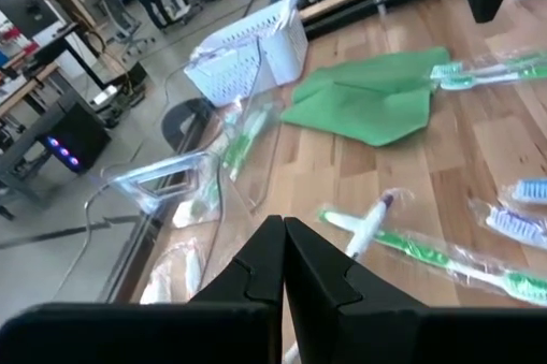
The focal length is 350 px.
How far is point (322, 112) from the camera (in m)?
0.422
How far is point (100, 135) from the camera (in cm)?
339.7
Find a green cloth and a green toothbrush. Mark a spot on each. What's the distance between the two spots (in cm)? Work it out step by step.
Green cloth: at (361, 99), depth ≈ 40.7 cm
Green toothbrush: at (528, 288), depth ≈ 19.9 cm
Offset in the image plane ≈ 15.9 cm
Depth offset = 40.7 − 19.9 = 20.8 cm
Total distance = √(offset in the image plane² + depth offset²) = √(15.9² + 20.8²) = 26.2 cm
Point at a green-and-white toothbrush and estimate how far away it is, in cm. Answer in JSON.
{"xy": [449, 69], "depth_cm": 38.0}
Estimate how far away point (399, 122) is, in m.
0.358
